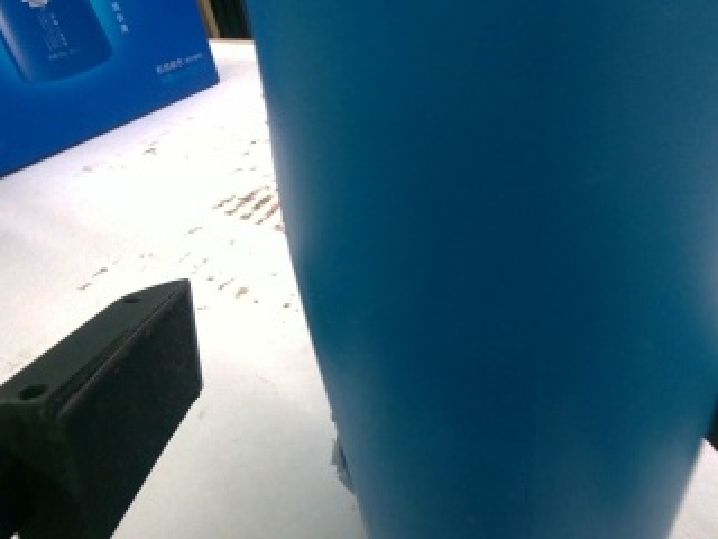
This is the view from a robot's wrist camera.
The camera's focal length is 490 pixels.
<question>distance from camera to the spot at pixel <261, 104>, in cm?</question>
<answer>The z-distance from the camera to the spot at pixel <261, 104> is 39.0 centimeters.</answer>
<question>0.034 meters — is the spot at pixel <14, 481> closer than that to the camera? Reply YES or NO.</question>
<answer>NO.</answer>
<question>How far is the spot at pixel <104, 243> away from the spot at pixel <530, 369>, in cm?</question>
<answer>The spot at pixel <530, 369> lies at a distance from the spot at pixel <104, 243> of about 25.6 centimeters.</answer>
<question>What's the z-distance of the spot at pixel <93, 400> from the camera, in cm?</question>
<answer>The distance between the lens and the spot at pixel <93, 400> is 6.4 centimeters.</answer>
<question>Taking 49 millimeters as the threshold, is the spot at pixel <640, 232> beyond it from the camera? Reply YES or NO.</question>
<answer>NO.</answer>
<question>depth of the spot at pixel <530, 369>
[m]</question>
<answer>From the viewpoint of this photo, the spot at pixel <530, 369> is 0.031 meters away.</answer>
